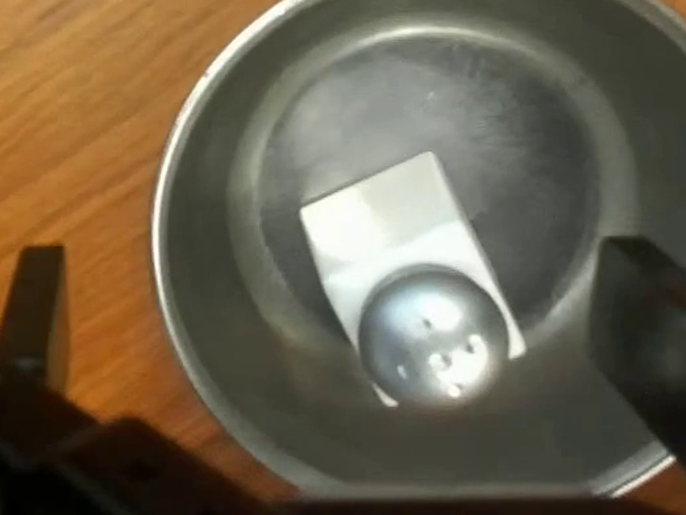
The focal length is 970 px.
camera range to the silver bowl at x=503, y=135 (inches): 9.3
